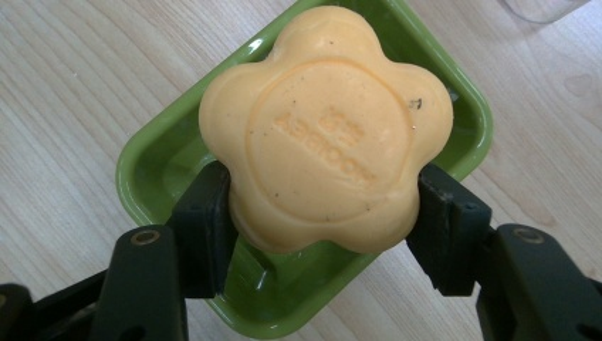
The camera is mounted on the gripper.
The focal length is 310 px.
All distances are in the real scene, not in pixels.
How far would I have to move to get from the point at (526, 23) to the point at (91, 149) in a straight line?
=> 22.2 centimetres
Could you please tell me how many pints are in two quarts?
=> Four pints
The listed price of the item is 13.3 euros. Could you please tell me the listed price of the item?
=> The listed price is 13.3 euros.
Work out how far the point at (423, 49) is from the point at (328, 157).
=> 6.8 centimetres
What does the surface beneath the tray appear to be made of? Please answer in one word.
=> Wood
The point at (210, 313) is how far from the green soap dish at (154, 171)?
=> 6.8 centimetres
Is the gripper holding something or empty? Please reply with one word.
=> Holding
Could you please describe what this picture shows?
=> A black two-fingered gripper is around a pale orange, flower-shaped object with raised lettering, above a green tray on a light wood-grain surface.
